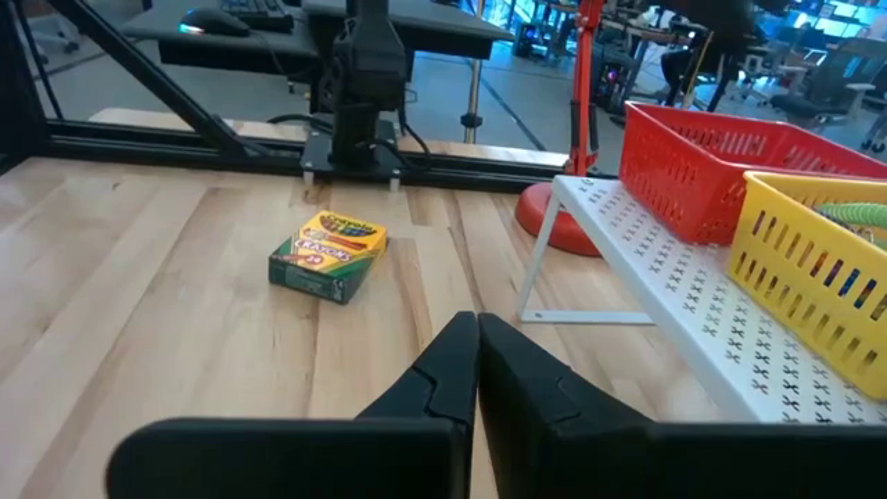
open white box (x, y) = No open white box visible
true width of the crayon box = 0.079 meters
